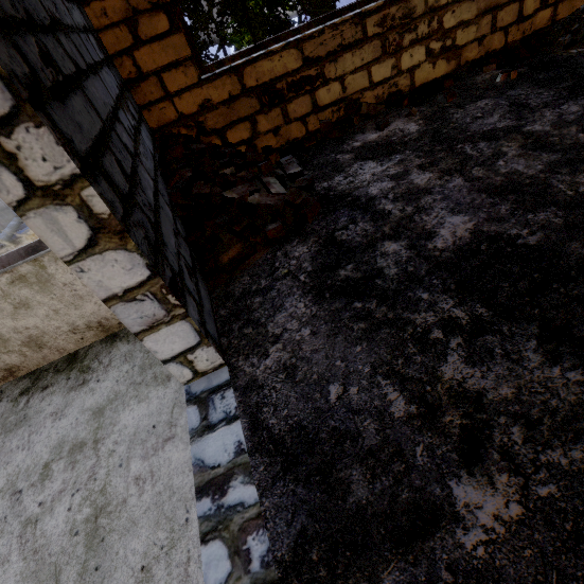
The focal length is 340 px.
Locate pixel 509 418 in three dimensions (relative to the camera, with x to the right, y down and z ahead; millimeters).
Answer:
(958, 559, 1450)

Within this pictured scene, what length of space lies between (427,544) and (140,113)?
4.51 meters

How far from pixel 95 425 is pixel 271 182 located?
2.62 meters

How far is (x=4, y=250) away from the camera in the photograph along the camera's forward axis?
53.5ft

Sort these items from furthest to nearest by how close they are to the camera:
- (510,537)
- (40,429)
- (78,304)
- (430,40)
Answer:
(430,40)
(78,304)
(40,429)
(510,537)

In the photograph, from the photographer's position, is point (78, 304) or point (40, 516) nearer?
point (40, 516)

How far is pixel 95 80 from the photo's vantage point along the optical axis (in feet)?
7.98

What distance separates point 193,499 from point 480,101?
474 centimetres

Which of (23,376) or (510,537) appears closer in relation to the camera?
(510,537)

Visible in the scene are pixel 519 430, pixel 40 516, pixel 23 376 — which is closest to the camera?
pixel 519 430

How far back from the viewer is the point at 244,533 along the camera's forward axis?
144 centimetres

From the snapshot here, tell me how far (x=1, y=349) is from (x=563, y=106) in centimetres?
534

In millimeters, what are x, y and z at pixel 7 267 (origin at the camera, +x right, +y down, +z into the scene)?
(-1937, -158, 2368)

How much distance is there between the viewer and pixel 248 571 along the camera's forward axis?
1333mm

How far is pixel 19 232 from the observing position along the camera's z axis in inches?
698

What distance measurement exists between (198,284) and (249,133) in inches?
113

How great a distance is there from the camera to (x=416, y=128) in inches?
154

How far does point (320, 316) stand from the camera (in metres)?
2.24

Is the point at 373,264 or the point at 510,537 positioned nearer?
the point at 510,537

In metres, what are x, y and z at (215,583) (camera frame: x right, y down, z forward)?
(-0.31, 1.19, 1.34)

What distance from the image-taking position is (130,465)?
1.87 m

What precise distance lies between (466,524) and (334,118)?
4.84m

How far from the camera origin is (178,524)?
1.56 meters
